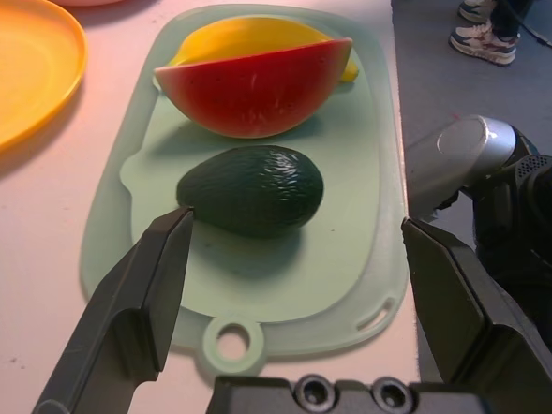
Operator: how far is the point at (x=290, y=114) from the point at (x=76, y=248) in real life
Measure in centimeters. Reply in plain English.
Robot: The direct distance between the point at (x=76, y=248) and the point at (x=290, y=114) works out to 18.0 cm.
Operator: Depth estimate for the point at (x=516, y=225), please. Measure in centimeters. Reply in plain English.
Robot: Seen from the camera, the point at (x=516, y=225) lies at a depth of 41.4 cm.
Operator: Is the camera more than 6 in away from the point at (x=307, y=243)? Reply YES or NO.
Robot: YES
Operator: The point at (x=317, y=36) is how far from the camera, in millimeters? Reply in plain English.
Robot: The point at (x=317, y=36) appears at a camera distance of 331 mm.
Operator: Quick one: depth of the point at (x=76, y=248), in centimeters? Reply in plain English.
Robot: From the lens, the point at (x=76, y=248) is about 25.0 cm away.
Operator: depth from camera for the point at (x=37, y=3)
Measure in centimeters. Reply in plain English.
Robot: Seen from the camera, the point at (x=37, y=3) lies at a depth of 33.8 cm.
